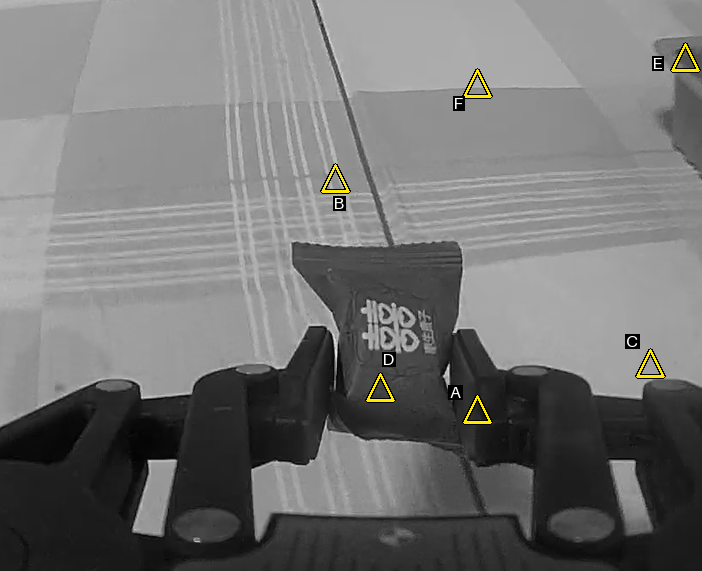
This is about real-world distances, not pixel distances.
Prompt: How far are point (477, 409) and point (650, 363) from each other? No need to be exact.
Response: 221 mm

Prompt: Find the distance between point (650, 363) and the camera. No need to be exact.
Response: 289 mm

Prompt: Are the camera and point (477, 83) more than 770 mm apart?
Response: no

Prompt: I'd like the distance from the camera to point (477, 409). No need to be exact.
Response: 107 mm

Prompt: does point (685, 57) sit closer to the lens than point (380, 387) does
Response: no

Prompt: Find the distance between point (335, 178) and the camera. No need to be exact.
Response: 355 mm

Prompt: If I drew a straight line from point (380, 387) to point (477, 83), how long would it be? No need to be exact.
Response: 330 mm

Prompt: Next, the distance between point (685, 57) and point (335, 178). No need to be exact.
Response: 242 mm

